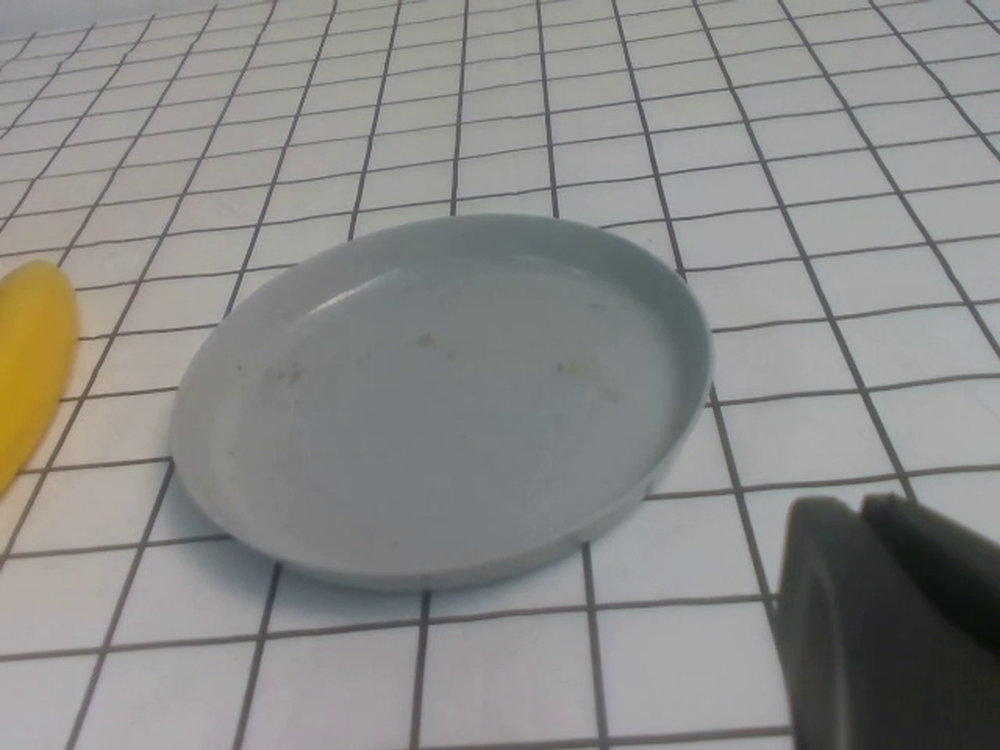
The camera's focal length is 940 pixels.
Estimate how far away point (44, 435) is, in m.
0.35
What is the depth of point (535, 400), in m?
0.33
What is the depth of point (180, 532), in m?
0.31
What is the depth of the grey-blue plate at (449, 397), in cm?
31.9
